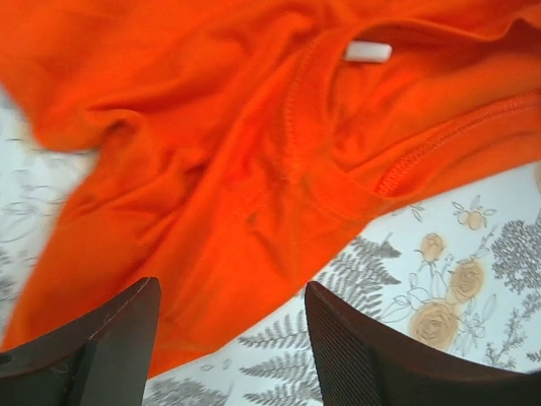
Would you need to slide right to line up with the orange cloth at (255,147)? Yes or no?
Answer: Yes
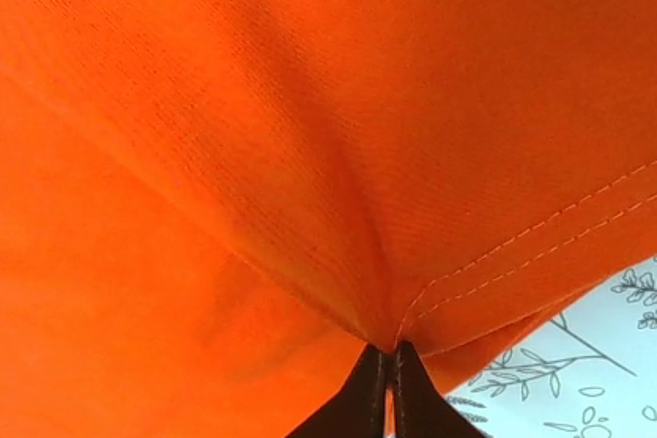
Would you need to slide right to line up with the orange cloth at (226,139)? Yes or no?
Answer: No
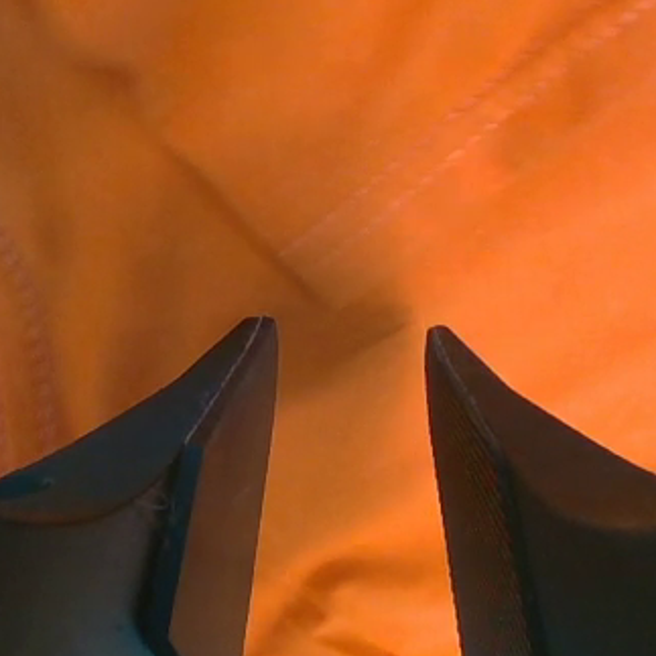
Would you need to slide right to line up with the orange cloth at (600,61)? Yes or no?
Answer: Yes
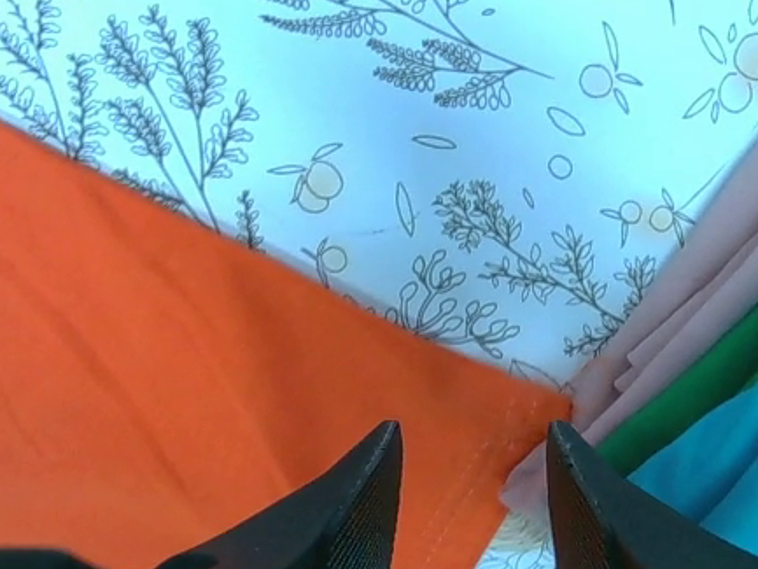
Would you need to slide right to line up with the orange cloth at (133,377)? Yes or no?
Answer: No
